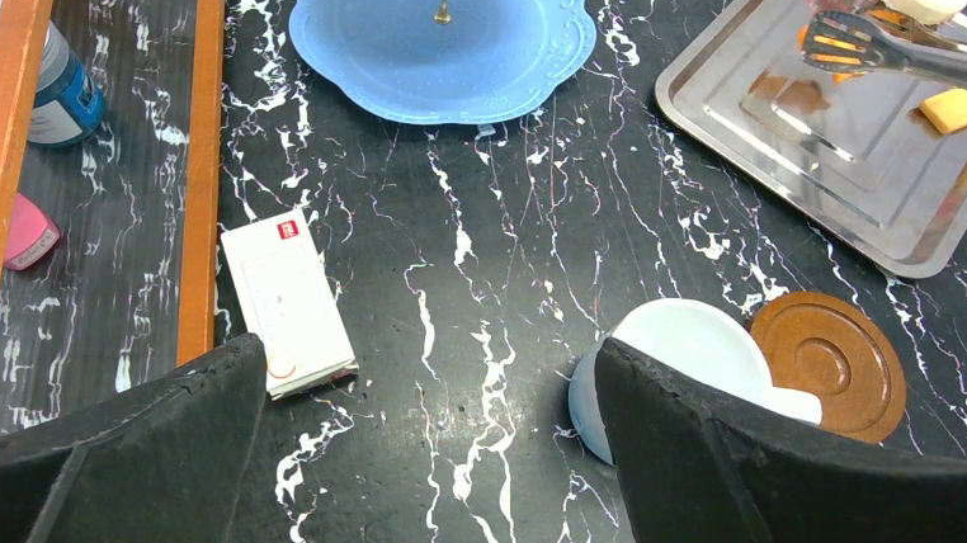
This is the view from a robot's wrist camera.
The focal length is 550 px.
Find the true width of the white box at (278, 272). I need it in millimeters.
About 55 millimeters, judging by the image.

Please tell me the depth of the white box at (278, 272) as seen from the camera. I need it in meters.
0.35 meters.

